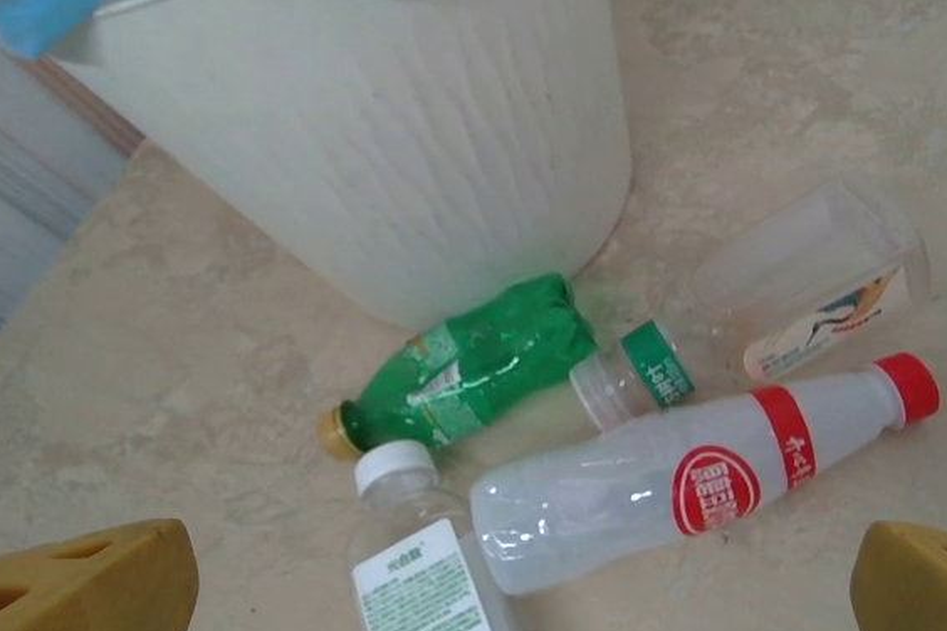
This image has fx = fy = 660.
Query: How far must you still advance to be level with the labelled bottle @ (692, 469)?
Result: 14.3 cm.
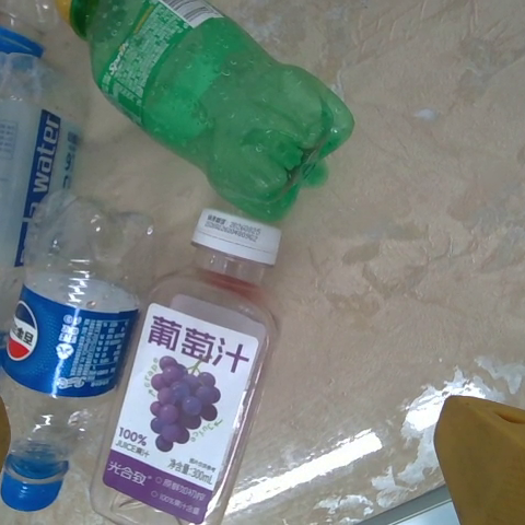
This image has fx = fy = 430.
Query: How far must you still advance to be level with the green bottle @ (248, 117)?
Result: 9.7 cm.
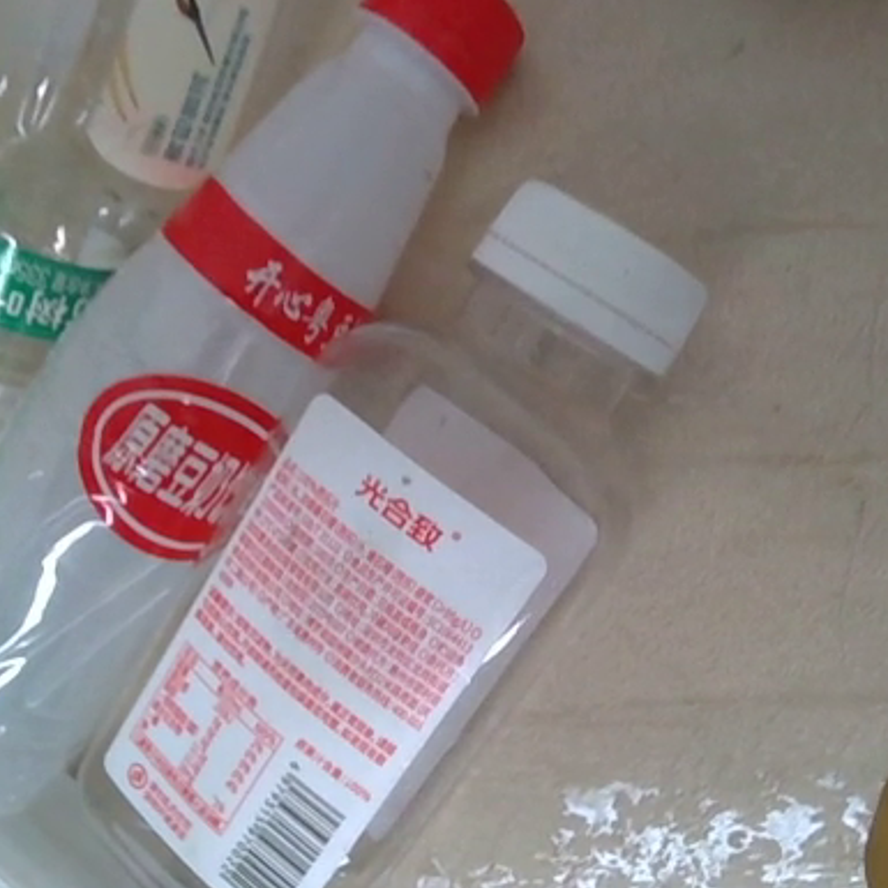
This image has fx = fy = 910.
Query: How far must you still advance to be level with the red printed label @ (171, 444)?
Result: 8.8 cm.
